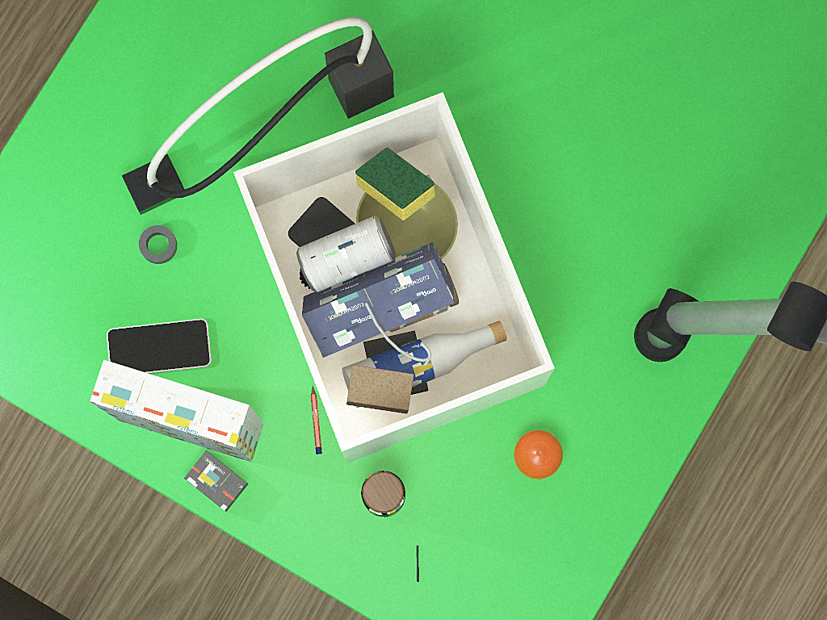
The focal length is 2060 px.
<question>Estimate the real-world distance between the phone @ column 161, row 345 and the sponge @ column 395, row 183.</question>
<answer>1.4 feet</answer>
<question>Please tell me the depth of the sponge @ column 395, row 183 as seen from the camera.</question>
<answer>9.2 feet</answer>
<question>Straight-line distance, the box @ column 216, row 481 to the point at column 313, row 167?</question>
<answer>1.5 feet</answer>
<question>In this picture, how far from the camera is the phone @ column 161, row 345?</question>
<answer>9.6 feet</answer>
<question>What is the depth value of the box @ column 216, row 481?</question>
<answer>9.4 feet</answer>
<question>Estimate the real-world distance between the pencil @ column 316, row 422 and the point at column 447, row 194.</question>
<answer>1.2 feet</answer>
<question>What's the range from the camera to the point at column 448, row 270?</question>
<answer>9.7 feet</answer>
